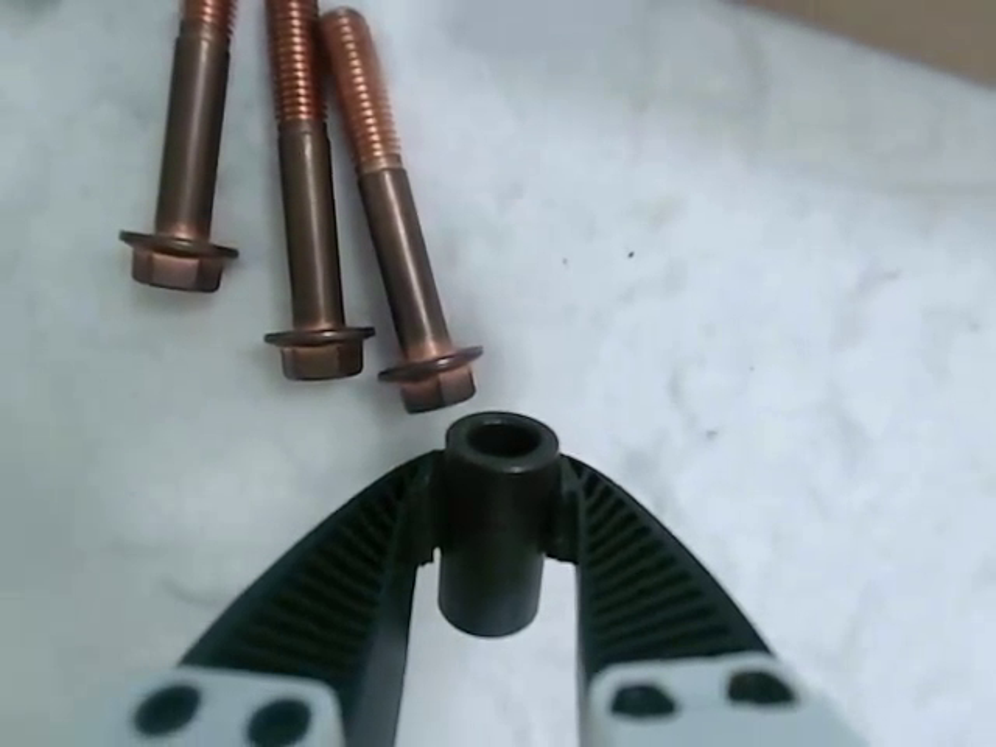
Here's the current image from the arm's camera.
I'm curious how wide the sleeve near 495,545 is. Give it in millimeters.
22 millimeters
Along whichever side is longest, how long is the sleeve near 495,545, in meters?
0.040 meters
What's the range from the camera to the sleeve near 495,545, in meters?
0.117 meters
